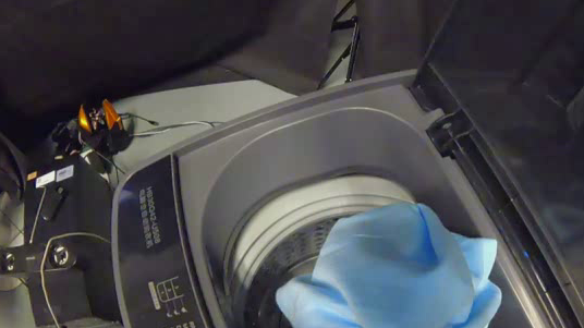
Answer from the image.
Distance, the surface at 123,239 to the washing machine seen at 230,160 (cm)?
11.3 cm.
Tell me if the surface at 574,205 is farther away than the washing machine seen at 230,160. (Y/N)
N.
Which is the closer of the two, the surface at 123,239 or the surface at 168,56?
The surface at 123,239.
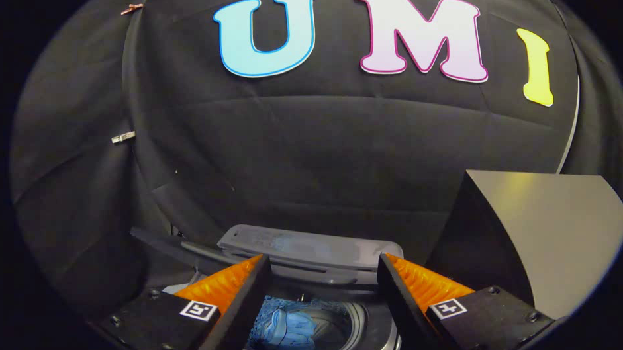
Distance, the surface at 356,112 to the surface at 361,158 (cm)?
15.1 cm.
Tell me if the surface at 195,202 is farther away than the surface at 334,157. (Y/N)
Y.
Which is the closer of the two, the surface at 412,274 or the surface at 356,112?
The surface at 412,274.
